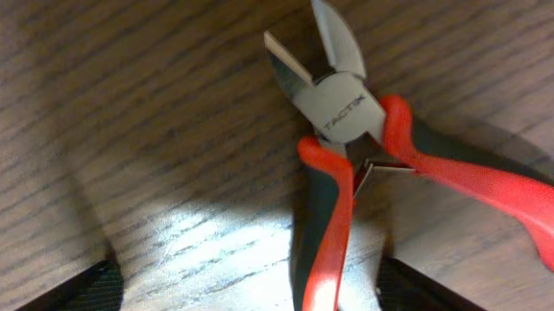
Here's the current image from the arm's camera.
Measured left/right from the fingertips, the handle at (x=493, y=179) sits 5.5 cm to the right.
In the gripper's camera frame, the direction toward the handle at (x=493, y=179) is up.
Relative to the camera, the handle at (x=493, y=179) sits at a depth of 6.8 cm.
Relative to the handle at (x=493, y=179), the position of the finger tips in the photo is lower.
